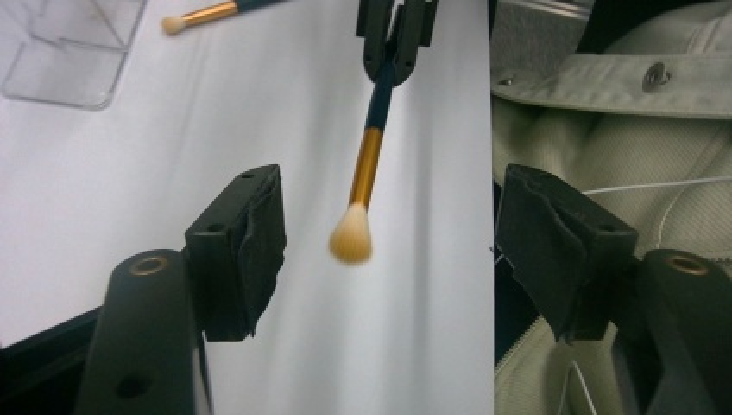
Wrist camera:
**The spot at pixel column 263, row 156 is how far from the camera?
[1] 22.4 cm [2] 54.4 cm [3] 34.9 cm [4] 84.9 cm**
1

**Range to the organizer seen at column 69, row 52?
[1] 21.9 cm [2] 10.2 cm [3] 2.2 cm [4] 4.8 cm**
1

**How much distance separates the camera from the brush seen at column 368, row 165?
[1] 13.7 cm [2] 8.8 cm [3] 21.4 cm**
1

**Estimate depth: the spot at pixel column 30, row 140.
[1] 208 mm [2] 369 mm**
1

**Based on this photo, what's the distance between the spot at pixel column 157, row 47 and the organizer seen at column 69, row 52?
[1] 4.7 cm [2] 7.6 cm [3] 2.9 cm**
1

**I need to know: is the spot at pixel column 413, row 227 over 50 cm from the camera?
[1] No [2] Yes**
1

